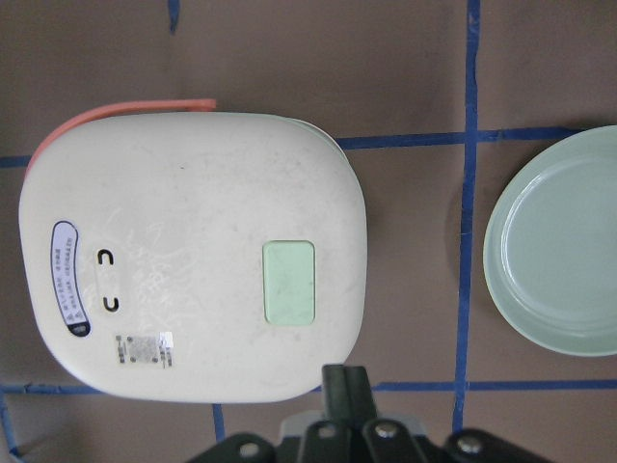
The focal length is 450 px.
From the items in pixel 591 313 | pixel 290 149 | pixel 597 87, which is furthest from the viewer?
pixel 591 313

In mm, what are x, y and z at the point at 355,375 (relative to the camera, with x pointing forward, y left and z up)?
(148, -14, -49)

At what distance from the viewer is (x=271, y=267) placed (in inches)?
8.65

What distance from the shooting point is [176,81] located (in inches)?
14.91

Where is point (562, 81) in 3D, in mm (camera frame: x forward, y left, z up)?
(359, -201, 119)

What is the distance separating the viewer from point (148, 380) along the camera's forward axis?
24.3 centimetres

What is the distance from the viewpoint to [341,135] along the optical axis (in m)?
0.381

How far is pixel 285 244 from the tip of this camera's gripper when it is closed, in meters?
0.082

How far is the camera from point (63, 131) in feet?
0.776

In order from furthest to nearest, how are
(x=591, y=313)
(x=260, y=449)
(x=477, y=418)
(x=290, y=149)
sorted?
(x=477, y=418) > (x=591, y=313) > (x=290, y=149) > (x=260, y=449)

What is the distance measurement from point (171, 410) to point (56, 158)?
13.16 inches

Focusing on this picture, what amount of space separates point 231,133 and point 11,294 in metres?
0.363

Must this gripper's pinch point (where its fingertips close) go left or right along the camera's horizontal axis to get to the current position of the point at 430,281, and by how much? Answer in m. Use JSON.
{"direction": "right", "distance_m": 0.096}

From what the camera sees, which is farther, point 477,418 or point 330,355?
point 477,418

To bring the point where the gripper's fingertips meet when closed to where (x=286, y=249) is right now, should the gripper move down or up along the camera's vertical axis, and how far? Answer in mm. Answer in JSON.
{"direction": "up", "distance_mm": 50}

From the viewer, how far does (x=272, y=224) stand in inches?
8.47

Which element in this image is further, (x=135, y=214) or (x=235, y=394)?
(x=235, y=394)

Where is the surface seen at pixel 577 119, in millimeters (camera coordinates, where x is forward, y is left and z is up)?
(365, -217, 90)

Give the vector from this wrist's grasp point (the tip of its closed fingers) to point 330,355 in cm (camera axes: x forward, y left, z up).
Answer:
(7.7, 0.2, -0.7)

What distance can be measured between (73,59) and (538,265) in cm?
43.8

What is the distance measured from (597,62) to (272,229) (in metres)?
0.312

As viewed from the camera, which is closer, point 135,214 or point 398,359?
point 135,214

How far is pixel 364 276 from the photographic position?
0.236 meters

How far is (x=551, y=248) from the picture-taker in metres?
0.383

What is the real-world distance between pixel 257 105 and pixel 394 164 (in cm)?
12.7

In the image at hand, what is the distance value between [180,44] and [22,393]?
0.395 meters

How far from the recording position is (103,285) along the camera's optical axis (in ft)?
0.745
